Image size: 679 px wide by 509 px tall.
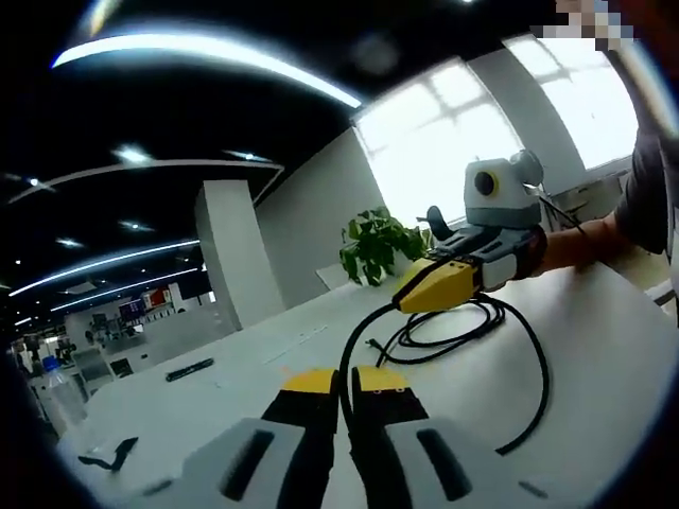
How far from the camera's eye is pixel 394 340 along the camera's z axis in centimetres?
30.8

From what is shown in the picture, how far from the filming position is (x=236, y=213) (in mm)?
2779

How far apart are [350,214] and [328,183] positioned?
1.890 feet

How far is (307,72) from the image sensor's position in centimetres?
144.4

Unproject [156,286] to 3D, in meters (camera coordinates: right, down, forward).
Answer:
(-4.838, 0.716, 4.103)

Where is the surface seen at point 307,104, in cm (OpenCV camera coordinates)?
(-48.3, -185.2, 219.7)

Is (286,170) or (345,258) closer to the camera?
(345,258)

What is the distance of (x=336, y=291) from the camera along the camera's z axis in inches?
48.90

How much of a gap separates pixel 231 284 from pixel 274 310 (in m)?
0.66

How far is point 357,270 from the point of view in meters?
0.94

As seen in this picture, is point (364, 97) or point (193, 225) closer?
point (364, 97)

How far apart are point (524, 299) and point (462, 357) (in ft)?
0.48

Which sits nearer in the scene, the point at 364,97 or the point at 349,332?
the point at 349,332

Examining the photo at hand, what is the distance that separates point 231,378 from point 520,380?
1.423ft

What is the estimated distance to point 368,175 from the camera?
2613 millimetres

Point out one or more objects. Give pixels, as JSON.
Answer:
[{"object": "black strap", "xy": [120, 455]}, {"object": "black cable", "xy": [451, 340]}, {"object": "white desktop", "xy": [594, 318]}]

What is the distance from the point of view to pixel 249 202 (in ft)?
9.84

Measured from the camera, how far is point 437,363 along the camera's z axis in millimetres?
205
